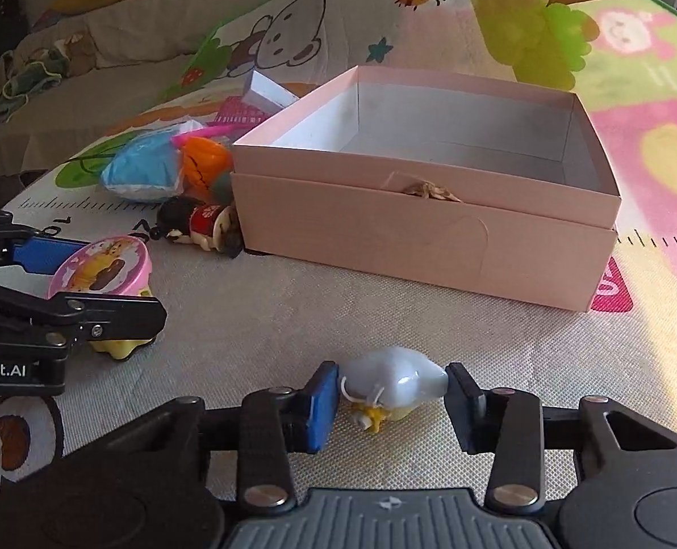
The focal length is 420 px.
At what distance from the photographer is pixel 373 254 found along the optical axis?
0.222 meters

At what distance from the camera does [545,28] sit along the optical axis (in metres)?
0.415

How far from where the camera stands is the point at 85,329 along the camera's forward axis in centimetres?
13.0

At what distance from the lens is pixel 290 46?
68.7 cm

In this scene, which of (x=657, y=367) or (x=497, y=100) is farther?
(x=497, y=100)

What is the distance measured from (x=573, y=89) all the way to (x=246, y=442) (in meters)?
0.480

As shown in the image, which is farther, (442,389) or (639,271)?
(639,271)

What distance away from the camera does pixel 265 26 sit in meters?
0.753

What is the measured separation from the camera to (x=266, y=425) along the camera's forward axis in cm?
8.0

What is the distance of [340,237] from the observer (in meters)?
0.224

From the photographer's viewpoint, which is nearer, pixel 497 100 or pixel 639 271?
pixel 639 271

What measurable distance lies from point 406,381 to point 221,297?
13.2 centimetres

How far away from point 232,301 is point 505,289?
0.466ft

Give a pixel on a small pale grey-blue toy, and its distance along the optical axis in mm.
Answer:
(393, 381), 125 mm

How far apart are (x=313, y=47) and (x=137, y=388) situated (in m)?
0.642

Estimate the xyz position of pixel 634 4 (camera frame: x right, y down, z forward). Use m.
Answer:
(0.370, -0.357, 0.363)

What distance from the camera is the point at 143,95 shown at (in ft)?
2.918

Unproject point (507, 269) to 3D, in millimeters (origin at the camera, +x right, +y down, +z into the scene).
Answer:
(81, -2, 194)
